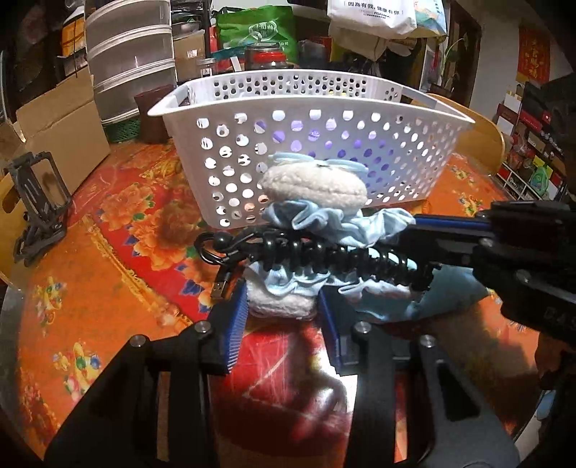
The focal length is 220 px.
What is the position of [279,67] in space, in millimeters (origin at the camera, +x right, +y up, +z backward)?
(-8, 413, -463)

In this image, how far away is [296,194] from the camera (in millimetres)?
98

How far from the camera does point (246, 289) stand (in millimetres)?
113

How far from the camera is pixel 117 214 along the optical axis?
0.228 m

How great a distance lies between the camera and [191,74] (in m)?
0.700

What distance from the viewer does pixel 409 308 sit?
0.124 metres

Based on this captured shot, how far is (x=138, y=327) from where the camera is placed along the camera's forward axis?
0.136 meters

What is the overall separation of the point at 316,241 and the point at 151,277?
154 mm

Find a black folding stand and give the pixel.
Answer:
(39, 205)

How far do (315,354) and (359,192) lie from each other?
108mm

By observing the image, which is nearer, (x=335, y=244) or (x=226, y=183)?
(x=335, y=244)

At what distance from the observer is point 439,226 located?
93 mm

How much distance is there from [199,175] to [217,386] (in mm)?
146

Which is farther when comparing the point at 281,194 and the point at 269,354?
the point at 269,354

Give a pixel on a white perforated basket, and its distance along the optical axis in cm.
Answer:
(309, 103), 11.7 cm

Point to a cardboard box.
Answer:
[61,130]

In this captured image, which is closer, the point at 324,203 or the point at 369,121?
the point at 324,203

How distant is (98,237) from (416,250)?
311 millimetres

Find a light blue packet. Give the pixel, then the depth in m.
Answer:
(442, 299), 0.121 m

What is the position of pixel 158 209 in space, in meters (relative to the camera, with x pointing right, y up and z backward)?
(-0.147, 0.022, -0.234)

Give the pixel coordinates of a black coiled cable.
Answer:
(323, 252)

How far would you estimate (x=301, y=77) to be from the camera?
272 millimetres
